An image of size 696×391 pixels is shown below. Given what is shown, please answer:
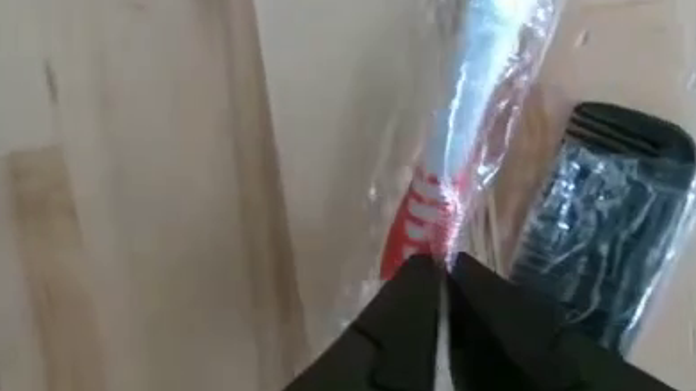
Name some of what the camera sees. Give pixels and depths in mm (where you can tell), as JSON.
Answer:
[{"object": "slim clear packet", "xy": [497, 31]}, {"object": "red-printed stretch", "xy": [422, 224], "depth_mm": 121}]

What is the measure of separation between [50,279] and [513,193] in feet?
0.339

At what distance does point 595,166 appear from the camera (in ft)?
0.389

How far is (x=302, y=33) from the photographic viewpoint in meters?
0.123

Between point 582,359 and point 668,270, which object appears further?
point 668,270

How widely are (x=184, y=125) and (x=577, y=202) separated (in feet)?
0.281

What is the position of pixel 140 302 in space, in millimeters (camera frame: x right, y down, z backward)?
(-46, 24, -133)

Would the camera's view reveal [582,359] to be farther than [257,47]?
No

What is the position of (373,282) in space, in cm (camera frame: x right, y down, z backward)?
(0.6, 1.9, -12.9)

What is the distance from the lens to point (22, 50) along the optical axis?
0.125m

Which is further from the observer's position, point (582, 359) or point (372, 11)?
point (372, 11)

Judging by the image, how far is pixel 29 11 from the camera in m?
0.124

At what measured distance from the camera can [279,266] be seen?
0.427 ft

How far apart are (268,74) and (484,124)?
0.048 meters

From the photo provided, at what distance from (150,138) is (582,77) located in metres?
0.095

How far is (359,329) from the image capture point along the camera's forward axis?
73 mm

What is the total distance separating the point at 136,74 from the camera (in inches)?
4.94

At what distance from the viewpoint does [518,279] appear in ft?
0.403
